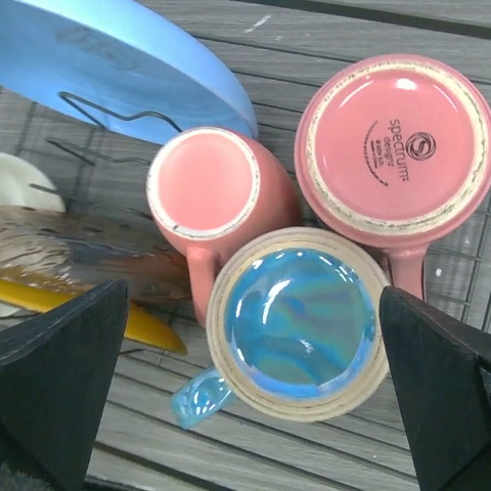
> If a push sent the blue mug at (291, 319) sliding toward the salmon mug at (396, 135), which direction would it head from the camera's viewpoint, right or left?
Right
> Which of the salmon mug at (396, 135) or the blue mug at (291, 319) would a right-to-left scan of the image pass over second?
The blue mug
